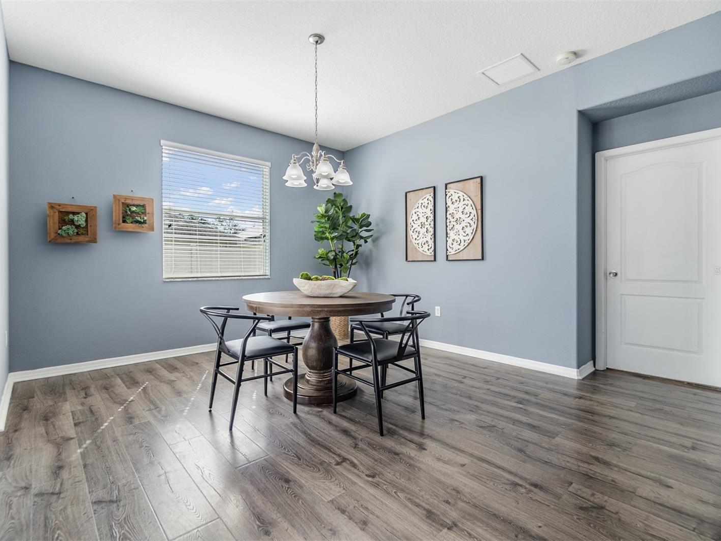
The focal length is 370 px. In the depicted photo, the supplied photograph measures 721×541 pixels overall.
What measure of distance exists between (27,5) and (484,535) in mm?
3996

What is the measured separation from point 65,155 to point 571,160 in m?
4.55

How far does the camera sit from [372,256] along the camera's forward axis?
5195 mm

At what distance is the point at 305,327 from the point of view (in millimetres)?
3311

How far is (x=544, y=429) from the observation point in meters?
2.24

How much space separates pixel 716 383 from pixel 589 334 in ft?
2.95

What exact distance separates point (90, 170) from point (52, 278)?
3.47ft

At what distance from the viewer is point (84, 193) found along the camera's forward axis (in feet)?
11.1

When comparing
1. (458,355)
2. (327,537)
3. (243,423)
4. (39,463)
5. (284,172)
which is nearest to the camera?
(327,537)

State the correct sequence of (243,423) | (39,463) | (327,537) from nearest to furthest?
(327,537), (39,463), (243,423)

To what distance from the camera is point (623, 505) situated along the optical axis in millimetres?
1544

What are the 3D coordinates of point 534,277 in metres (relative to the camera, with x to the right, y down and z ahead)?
(1.65, 0.07, 3.53)

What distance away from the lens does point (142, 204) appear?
3.64 meters

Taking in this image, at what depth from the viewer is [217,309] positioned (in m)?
2.57

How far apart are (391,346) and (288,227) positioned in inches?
117

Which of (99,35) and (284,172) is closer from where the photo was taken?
(99,35)

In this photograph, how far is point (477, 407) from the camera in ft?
8.45

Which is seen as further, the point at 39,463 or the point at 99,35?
the point at 99,35

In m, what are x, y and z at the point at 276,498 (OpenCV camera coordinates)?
(-0.36, 0.98, 1.57)

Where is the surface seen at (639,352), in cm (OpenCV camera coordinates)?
(249, 74, 333)

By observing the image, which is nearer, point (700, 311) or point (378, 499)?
point (378, 499)

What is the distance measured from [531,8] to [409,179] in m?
2.30

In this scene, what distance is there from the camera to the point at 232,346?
241 centimetres
